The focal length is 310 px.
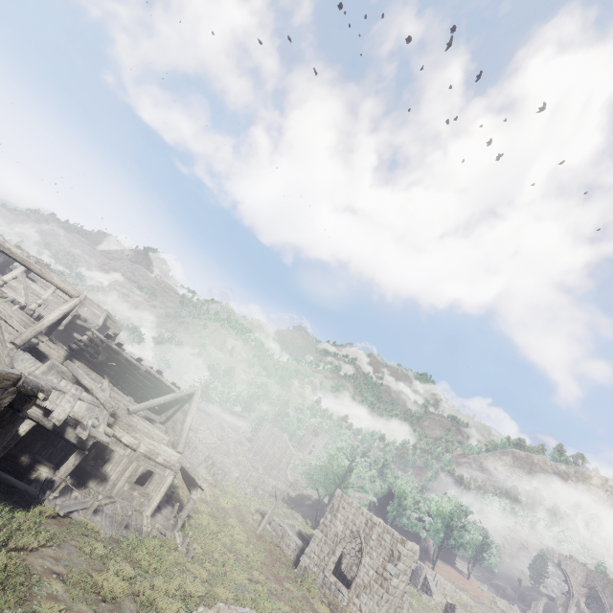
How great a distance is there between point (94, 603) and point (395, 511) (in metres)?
46.1

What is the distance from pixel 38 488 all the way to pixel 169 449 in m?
5.32

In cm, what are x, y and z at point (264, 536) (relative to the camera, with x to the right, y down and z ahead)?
(-324, 1793, 2386)

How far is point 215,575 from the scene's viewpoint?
14.5 metres

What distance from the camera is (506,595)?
194 feet

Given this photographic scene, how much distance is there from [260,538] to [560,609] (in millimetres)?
46186

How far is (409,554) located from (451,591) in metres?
28.1

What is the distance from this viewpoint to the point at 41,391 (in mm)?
9062

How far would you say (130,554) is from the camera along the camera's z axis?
11570mm

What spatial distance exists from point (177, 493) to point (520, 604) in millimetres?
74223

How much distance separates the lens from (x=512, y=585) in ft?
213

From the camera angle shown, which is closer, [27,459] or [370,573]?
[27,459]

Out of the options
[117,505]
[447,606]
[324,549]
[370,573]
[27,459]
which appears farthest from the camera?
[447,606]

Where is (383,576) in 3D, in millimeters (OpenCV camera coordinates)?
(4567, 15972, 18156)

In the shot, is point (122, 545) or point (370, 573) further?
point (370, 573)

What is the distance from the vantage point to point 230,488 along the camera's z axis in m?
28.5

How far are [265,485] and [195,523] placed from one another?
81.7 ft

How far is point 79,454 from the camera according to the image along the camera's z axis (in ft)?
41.1

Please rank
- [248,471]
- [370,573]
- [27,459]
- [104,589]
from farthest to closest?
1. [248,471]
2. [370,573]
3. [27,459]
4. [104,589]

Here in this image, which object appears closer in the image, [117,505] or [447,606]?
[117,505]

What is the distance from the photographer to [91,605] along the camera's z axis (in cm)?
748

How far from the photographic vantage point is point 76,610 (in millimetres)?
7168

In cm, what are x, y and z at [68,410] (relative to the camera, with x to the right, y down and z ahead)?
(-955, 417, 1230)
